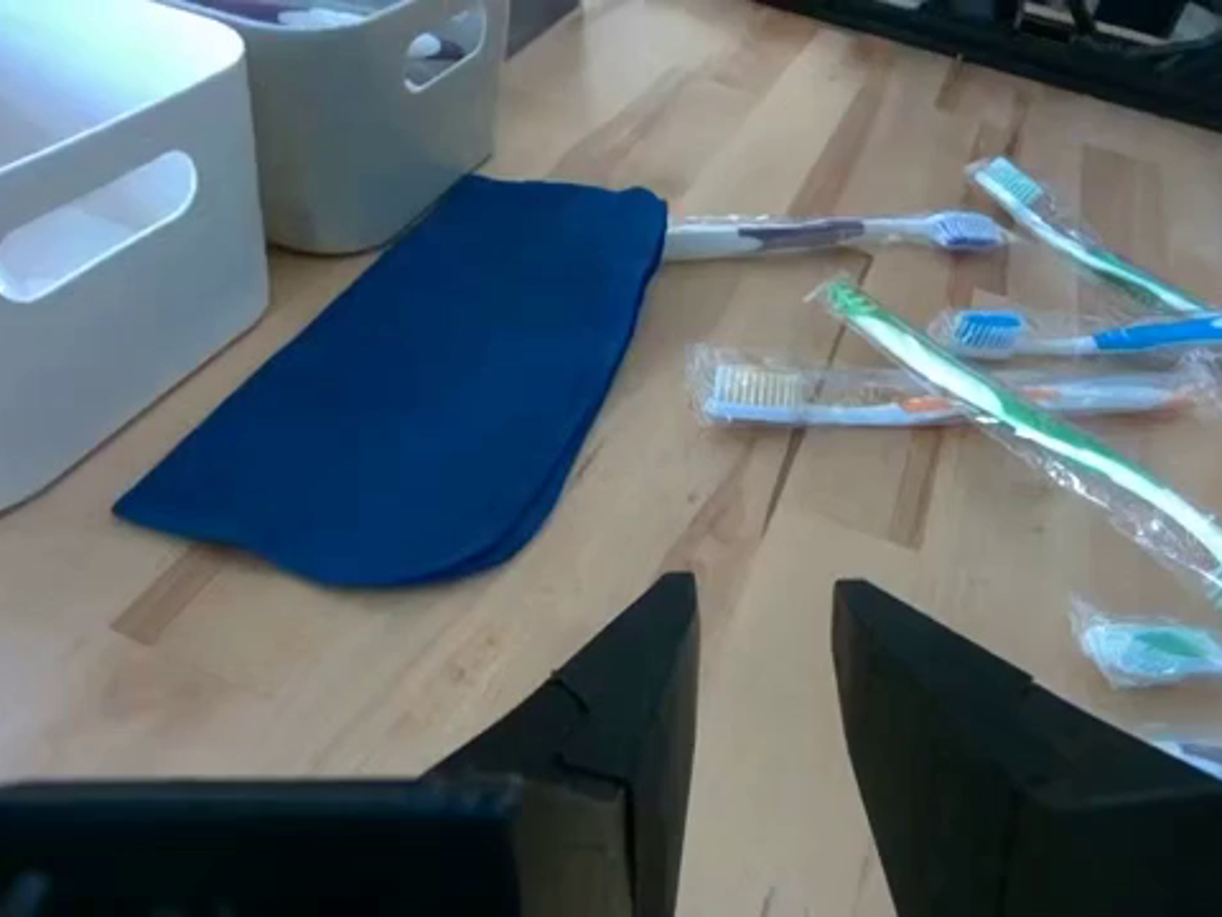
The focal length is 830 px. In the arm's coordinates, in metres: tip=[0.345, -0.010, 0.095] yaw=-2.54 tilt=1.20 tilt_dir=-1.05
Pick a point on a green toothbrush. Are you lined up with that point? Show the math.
Green toothbrush: pixel (1146, 653)
Going straight down, the gripper lands at: (658, 874)
Error right in the picture ~ 0.119 m
Error up in the picture ~ 0.053 m
Picture right, in the arm's axes = (cos(yaw), sin(yaw)) = (cos(-2.54), sin(-2.54)) = (-0.824, -0.566)
Picture up, in the arm's axes = (-sin(yaw), cos(yaw)) = (0.566, -0.824)
Move = error right * picture right + error up * picture up = 0.119 * (-0.824, -0.566) + 0.053 * (0.566, -0.824) = (-0.068, -0.111) m
Goal = tip + move = (0.345, -0.010) + (-0.068, -0.111) = (0.277, -0.121) m
Length of the move = sqrt((-0.068)**2 + (-0.111)**2) = 0.130 m
Lined up (within 0.02 m)? 0.130 >= 0.02, so no
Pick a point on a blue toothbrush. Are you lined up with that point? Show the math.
Blue toothbrush: pixel (986, 334)
Going straight down, the gripper lands at: (658, 874)
Error right in the picture ~ 0.114 m
Error up in the picture ~ 0.192 m
Picture right, in the arm's axes = (cos(yaw), sin(yaw)) = (cos(-2.54), sin(-2.54)) = (-0.824, -0.566)
Picture up, in the arm's axes = (-sin(yaw), cos(yaw)) = (0.566, -0.824)
Move = error right * picture right + error up * picture up = 0.114 * (-0.824, -0.566) + 0.192 * (0.566, -0.824) = (0.015, -0.223) m
Goal = tip + move = (0.345, -0.010) + (0.015, -0.223) = (0.360, -0.233) m
Length of the move = sqrt(0.015**2 + (-0.223)**2) = 0.224 m
Lined up (within 0.02 m)? 0.224 >= 0.02, so no
